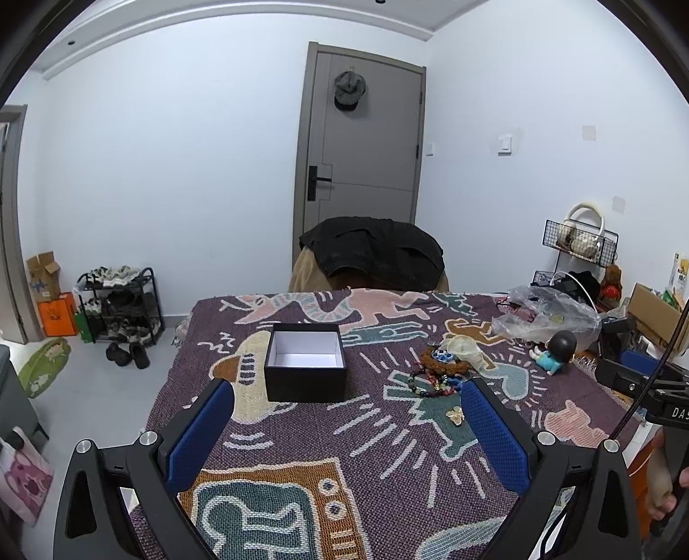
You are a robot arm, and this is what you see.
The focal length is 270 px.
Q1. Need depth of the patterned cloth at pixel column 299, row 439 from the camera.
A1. 10.9 in.

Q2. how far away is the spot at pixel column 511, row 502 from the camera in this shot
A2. 7.0 in.

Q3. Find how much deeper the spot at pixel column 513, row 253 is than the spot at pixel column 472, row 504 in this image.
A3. 35.9 in.

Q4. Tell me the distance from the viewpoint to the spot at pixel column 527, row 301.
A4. 22.1 in.

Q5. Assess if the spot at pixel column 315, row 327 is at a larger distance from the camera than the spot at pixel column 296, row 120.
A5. No.

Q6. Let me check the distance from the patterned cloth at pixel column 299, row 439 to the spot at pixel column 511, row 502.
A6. 10.4 in.

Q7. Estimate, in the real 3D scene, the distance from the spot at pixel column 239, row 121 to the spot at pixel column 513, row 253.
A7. 69.2 in.

